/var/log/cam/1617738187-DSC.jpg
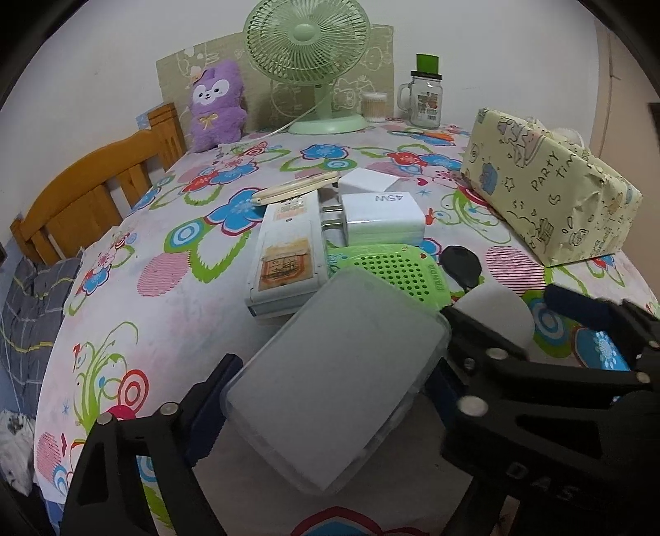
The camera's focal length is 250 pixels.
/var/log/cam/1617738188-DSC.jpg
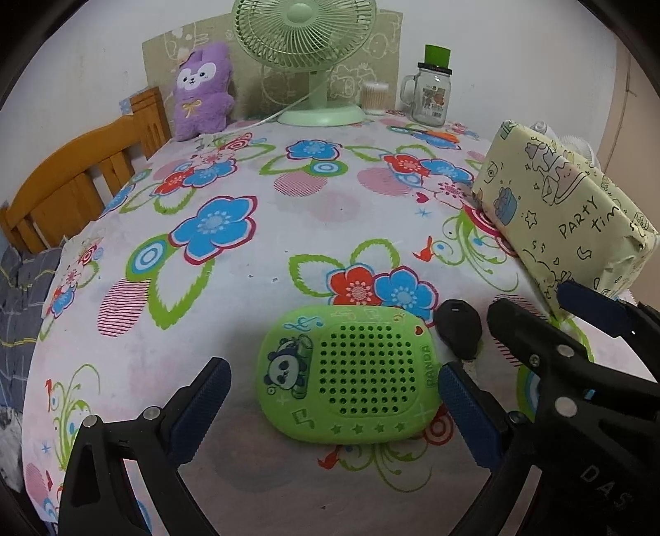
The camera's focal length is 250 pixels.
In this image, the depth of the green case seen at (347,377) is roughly 11.2 cm.
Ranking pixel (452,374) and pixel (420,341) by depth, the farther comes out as pixel (420,341).
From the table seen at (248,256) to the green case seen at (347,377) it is 11.0 cm.
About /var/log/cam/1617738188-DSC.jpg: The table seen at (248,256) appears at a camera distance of 17.2 cm.
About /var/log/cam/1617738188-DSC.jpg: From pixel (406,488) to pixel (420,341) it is 7.5 cm.
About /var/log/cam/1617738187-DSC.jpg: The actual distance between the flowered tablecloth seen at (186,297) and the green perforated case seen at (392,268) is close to 14.2 cm.
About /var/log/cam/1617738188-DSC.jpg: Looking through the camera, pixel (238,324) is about 13.9 cm away.
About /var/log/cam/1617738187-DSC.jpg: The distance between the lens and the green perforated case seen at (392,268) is 15.3 cm.
